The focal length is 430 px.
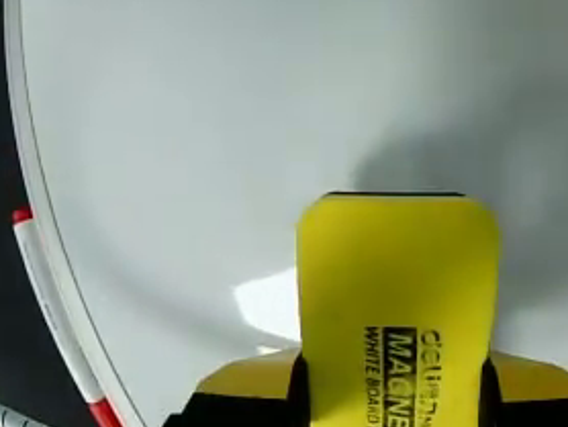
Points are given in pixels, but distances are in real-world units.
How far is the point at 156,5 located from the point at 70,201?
0.098 m

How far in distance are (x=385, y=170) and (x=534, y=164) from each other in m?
0.053

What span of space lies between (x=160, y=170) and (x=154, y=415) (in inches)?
4.71

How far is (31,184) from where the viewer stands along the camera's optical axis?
7.91 inches

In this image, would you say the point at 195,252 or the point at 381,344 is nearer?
the point at 381,344

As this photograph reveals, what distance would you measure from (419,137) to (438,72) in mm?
24

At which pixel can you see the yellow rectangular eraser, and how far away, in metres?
[399,321], 0.094 metres

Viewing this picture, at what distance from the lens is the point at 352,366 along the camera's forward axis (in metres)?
0.097

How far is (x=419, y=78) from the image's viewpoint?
0.138 m

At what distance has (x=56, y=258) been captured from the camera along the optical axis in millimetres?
199

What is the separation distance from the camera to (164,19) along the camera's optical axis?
16.7 centimetres

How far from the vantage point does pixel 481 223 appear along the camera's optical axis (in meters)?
0.088

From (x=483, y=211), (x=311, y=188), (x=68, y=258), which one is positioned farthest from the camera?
(x=68, y=258)

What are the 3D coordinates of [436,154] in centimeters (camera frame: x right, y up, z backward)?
(5.1, 2.0, -13.9)

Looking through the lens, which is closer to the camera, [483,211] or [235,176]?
[483,211]

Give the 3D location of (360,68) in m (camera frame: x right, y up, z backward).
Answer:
(0.026, 0.051, -0.144)

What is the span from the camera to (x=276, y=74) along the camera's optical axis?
6.04 inches

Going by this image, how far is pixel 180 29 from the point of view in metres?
0.165
